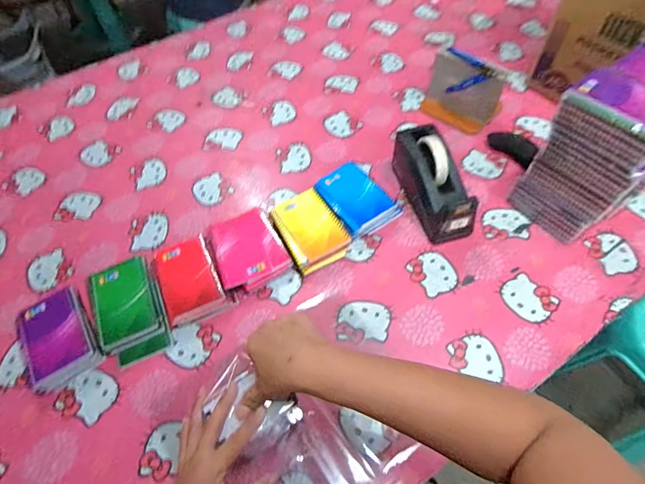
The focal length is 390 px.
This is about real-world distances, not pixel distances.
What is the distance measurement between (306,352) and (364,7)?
1.140 meters

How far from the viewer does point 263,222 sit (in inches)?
27.13

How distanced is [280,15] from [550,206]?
0.952 meters

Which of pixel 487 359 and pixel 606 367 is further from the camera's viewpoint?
pixel 606 367

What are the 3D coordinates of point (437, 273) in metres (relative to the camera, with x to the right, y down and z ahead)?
(0.194, 0.054, 0.648)

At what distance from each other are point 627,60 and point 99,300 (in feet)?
2.914

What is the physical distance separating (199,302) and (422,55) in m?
0.823

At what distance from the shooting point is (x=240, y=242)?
2.179ft

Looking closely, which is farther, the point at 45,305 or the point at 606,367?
the point at 606,367

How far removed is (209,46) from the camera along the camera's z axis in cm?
106.6

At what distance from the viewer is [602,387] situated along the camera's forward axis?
48.51 inches

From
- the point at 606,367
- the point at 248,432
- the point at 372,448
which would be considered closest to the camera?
the point at 248,432

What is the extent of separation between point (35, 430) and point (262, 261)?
39.3 cm

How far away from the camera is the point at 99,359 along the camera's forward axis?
0.578m

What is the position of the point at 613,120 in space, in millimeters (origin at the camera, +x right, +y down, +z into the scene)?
(389, -161, 514)

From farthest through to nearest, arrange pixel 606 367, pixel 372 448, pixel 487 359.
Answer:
pixel 606 367
pixel 487 359
pixel 372 448

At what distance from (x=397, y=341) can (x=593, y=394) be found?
1067 mm

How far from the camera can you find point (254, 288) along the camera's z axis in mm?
634

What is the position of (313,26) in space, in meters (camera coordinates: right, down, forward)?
(-0.026, -0.616, 1.107)

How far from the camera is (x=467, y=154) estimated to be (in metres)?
0.793

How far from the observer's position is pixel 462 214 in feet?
2.043

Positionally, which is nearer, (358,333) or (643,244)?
(358,333)

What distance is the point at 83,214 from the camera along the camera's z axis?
764 mm
